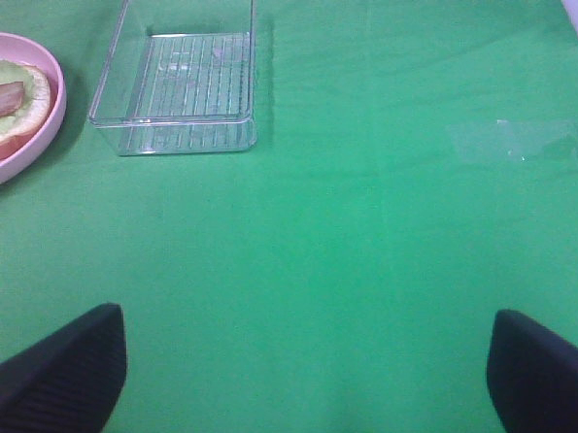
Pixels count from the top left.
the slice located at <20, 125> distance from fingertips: 40.8 cm
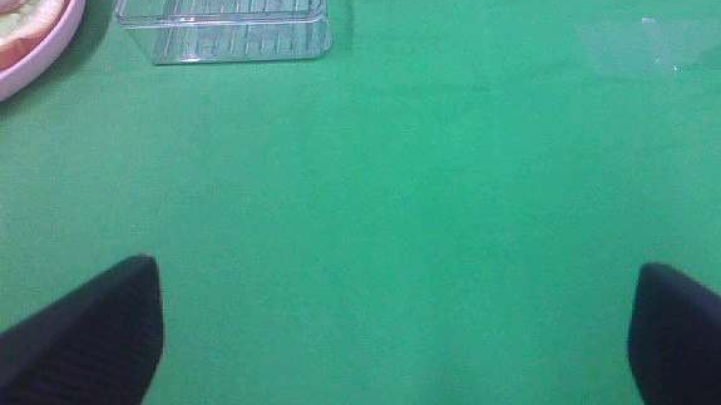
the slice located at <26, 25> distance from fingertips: 40.8 cm
